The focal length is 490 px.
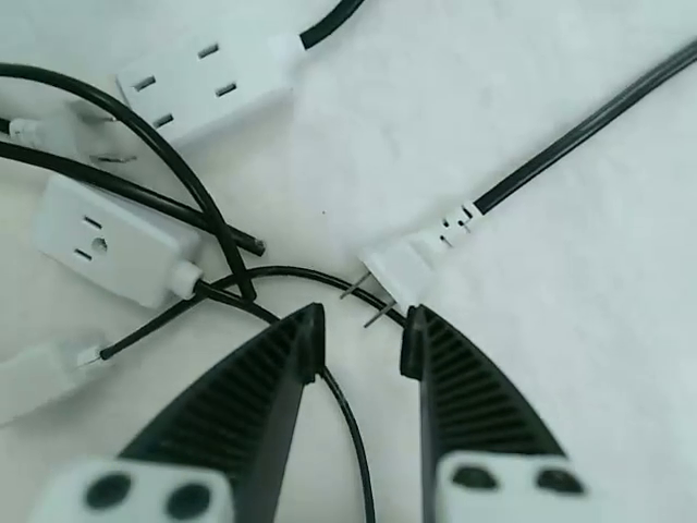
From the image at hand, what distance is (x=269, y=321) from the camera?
0.581 feet

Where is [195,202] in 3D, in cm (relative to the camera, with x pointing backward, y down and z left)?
(-17.3, -2.1, 5.8)

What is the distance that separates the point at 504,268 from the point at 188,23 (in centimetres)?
13.3

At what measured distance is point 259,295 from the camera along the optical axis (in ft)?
0.584

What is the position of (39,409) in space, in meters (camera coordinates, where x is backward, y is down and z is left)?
(-0.196, 0.059, 0.127)

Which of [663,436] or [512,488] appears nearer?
[512,488]

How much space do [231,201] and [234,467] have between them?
4.33 inches

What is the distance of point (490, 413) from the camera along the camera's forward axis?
0.303 feet

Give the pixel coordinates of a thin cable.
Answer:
(350,420)

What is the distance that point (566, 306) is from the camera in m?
0.166

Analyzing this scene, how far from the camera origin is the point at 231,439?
8.7 cm

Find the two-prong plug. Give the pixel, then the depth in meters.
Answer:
[405,267], 0.170 meters

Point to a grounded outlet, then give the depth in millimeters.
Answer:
(108,244), 165 millimeters

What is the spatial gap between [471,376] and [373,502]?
108 mm

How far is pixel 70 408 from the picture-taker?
0.646ft

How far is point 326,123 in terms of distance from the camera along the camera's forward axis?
164 mm

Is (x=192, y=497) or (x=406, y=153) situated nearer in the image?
(x=192, y=497)

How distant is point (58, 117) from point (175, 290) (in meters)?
0.073

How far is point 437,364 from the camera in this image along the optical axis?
0.108 metres

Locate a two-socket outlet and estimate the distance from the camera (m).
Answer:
[207, 77], 0.164 m
